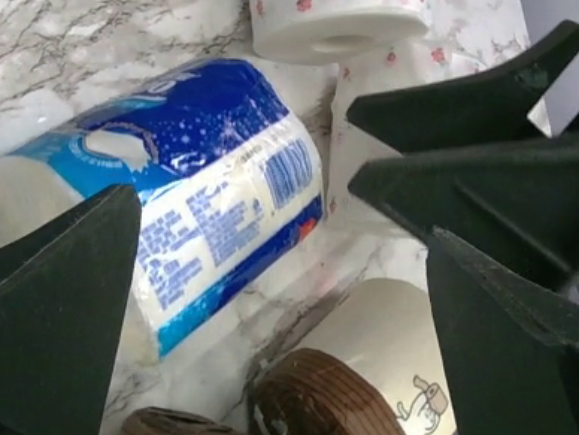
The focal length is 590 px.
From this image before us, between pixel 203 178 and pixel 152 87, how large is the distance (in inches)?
2.09

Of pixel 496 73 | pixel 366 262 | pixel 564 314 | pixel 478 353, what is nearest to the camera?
pixel 564 314

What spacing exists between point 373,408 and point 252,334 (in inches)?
3.82

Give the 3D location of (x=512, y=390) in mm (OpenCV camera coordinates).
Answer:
(38, 29, 100)

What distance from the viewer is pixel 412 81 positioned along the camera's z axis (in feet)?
1.18

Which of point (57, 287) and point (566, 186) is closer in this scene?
point (57, 287)

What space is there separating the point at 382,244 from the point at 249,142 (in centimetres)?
24.4

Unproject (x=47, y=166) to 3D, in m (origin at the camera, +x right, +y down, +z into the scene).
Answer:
(-0.090, -0.019, 0.218)

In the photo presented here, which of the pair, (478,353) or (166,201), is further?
(166,201)

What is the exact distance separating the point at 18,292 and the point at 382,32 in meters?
0.29

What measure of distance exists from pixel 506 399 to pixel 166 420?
0.20 meters

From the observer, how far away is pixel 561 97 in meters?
0.69

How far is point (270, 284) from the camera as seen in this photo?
389mm

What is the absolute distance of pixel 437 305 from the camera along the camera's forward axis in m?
0.14

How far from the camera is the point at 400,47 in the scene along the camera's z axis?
1.171 feet

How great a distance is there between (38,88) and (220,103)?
10.6 centimetres

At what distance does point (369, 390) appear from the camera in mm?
319

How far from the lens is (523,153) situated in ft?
0.63

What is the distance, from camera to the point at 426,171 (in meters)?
0.20

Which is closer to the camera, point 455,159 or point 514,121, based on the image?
point 455,159

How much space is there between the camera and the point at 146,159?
0.22 m

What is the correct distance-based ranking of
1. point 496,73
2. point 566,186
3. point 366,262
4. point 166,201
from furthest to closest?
point 366,262 → point 496,73 → point 166,201 → point 566,186

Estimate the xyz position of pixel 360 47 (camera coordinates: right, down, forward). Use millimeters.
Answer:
(46, -109, 367)
